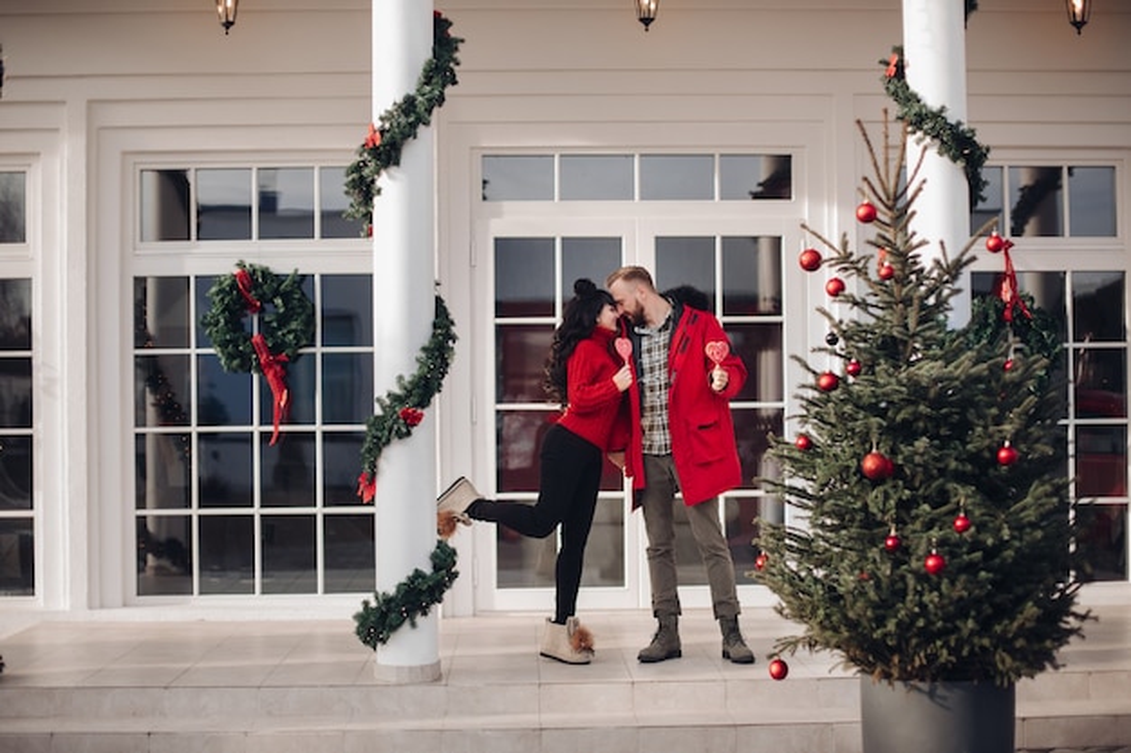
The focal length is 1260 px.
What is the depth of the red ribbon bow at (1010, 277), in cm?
592.6
